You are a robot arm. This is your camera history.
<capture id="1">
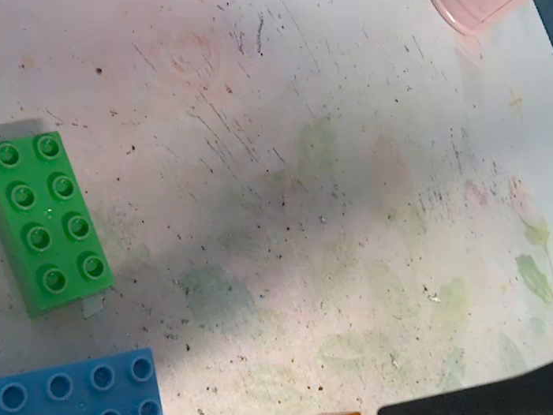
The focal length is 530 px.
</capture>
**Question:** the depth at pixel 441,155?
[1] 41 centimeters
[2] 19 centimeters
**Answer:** [1]

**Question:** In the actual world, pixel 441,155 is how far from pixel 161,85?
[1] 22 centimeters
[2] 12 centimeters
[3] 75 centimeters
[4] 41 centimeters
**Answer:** [1]

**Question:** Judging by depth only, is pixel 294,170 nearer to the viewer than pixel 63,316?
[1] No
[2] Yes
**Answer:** [1]

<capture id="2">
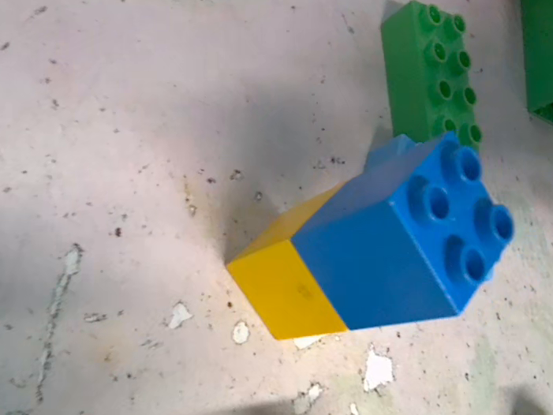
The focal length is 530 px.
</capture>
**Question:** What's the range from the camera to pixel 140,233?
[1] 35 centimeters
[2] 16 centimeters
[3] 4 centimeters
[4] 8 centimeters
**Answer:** [2]

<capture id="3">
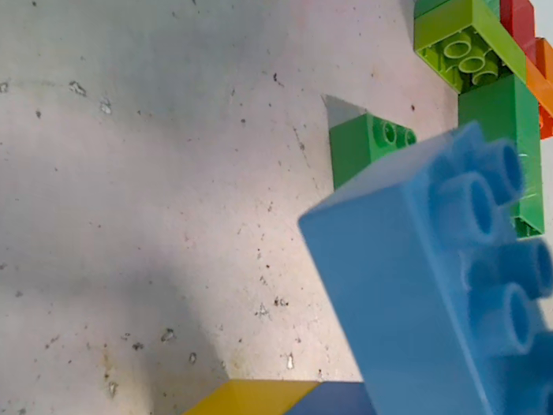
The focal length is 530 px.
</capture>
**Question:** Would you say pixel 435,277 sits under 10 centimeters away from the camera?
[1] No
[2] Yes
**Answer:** [2]

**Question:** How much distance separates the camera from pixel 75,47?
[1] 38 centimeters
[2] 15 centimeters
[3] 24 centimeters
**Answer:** [2]

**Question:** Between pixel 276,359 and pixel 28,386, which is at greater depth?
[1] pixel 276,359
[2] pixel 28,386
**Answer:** [1]

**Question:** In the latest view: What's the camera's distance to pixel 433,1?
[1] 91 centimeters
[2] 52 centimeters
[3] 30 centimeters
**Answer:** [3]

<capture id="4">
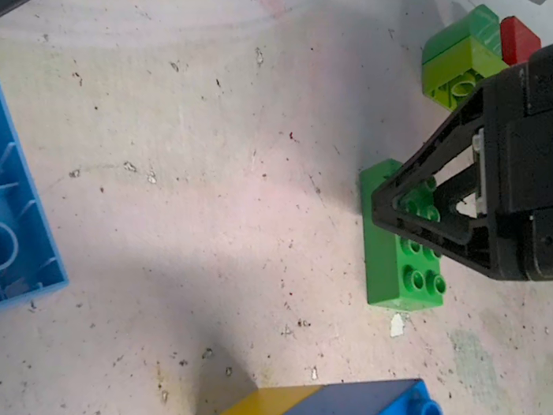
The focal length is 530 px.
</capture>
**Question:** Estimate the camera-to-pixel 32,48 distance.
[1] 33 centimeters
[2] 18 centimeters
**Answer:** [2]

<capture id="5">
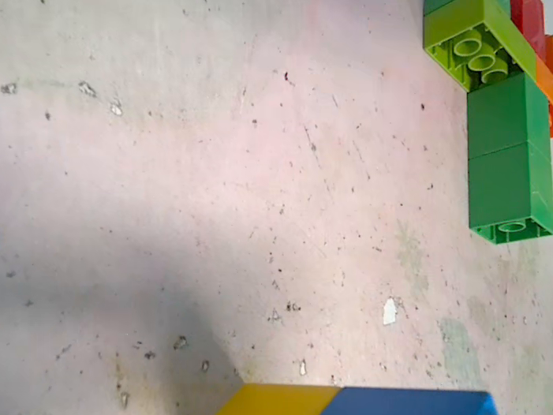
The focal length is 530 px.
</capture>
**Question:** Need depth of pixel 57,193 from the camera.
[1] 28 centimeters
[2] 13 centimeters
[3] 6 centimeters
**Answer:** [2]

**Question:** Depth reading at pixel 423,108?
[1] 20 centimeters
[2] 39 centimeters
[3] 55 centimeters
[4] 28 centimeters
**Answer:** [4]

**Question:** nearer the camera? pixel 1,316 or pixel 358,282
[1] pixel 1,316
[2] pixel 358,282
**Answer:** [1]

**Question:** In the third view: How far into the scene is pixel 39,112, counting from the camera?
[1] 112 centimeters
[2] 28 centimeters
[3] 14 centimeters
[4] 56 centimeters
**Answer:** [3]

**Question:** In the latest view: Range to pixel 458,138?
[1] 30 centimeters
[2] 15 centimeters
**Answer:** [1]

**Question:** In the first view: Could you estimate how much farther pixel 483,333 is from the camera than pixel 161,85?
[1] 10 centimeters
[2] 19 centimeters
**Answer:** [1]

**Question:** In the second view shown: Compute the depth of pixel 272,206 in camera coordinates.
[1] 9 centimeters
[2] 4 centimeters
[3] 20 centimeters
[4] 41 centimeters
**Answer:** [3]

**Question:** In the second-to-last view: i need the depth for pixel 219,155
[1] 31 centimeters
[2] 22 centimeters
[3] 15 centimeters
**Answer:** [2]

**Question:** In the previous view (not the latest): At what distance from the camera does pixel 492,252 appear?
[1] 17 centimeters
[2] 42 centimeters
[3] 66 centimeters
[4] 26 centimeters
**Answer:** [1]

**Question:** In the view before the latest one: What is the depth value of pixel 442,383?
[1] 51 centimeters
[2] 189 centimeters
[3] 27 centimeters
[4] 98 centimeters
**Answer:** [3]

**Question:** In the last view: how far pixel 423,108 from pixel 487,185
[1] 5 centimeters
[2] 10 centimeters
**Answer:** [1]

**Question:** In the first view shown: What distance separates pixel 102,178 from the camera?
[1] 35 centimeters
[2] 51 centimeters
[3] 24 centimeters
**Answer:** [3]

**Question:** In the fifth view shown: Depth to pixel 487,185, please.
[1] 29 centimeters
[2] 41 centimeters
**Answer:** [1]

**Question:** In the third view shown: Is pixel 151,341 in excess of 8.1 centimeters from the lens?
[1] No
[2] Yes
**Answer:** [2]

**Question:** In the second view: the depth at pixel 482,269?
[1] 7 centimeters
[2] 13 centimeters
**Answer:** [2]

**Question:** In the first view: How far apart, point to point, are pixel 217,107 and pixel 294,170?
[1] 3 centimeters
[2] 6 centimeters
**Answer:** [2]

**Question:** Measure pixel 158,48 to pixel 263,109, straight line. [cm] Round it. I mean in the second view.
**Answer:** 4 centimeters.

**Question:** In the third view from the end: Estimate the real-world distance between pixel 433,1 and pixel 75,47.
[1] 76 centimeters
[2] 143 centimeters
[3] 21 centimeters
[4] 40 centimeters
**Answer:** [3]

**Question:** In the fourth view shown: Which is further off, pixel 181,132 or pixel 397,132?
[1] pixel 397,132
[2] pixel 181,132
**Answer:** [1]

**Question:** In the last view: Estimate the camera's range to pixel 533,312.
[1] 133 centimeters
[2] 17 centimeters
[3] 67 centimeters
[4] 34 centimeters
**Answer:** [4]

